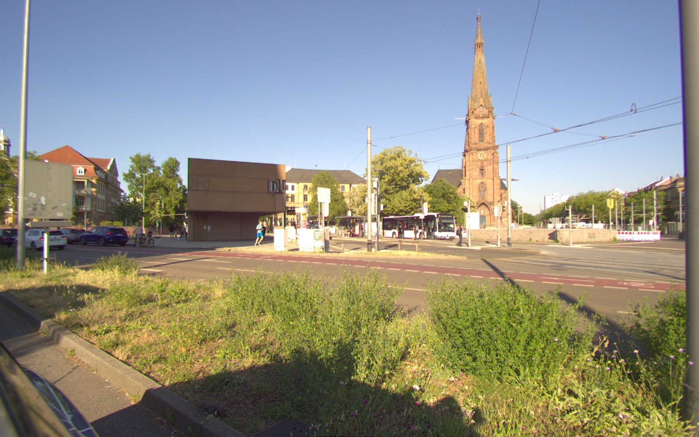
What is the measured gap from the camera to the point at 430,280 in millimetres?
10392

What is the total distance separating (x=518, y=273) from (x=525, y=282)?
2.15 meters

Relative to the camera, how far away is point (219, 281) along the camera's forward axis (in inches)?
408

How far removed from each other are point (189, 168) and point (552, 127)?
95.4ft

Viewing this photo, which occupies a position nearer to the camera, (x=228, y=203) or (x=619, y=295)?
(x=619, y=295)

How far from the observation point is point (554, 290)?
8.68 m

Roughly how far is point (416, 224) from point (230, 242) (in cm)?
1840

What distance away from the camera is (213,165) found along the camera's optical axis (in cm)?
3399

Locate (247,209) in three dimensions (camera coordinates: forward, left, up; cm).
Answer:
(3510, 933, 73)

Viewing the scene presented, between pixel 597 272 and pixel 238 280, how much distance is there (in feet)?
38.0

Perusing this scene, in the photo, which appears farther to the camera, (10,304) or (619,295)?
(619,295)

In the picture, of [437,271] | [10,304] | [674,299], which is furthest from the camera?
[437,271]

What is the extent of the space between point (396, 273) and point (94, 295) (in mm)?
8139

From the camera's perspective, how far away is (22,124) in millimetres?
11885

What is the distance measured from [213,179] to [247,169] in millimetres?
3243

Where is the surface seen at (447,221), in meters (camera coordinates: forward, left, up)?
(38.30, -10.90, -0.49)

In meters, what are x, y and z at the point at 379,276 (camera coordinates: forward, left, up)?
(11.13, -1.09, -1.77)

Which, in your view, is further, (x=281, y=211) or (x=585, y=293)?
(x=281, y=211)

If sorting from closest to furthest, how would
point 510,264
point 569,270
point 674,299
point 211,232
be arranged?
point 674,299 < point 569,270 < point 510,264 < point 211,232

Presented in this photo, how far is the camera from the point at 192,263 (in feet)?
51.8

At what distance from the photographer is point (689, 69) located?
2.41 m

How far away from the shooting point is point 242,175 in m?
35.0

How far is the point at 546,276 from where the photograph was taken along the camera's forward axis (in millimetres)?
11038
